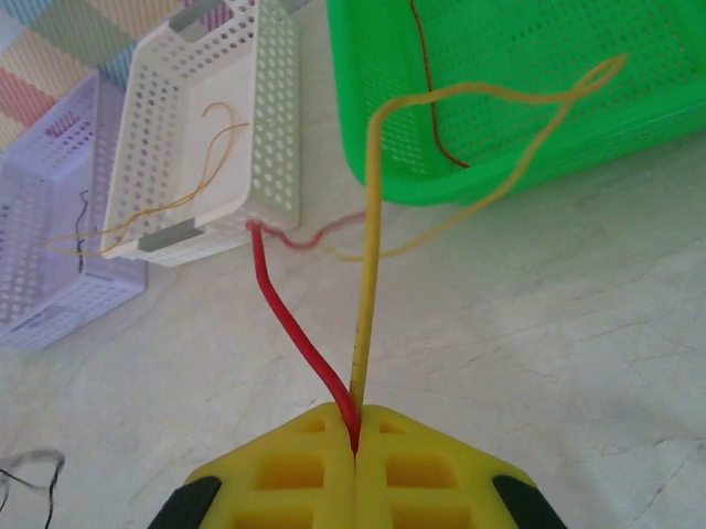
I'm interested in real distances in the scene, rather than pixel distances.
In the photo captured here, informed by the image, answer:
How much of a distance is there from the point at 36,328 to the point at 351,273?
430 mm

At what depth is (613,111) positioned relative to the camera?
210 millimetres

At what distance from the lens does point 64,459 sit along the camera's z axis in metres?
0.516

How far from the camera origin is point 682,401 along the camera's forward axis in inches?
9.51

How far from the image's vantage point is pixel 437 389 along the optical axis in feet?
1.028

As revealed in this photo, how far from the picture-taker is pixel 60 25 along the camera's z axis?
53.9 cm

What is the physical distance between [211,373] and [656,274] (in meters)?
0.382

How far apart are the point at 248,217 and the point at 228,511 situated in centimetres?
34.5

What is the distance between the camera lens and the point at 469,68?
0.372m

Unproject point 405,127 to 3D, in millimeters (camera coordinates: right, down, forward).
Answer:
(46, -112, 350)

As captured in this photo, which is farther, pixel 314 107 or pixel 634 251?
pixel 314 107

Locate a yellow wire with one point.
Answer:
(370, 220)

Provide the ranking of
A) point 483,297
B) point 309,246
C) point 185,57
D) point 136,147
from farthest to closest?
1. point 185,57
2. point 136,147
3. point 309,246
4. point 483,297

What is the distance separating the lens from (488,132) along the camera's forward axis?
34.6 cm

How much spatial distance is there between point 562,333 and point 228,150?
1.339ft

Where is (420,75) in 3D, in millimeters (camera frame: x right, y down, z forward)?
(66, -172, 388)

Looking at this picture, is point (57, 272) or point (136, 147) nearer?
point (136, 147)

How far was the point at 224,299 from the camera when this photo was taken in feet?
1.484
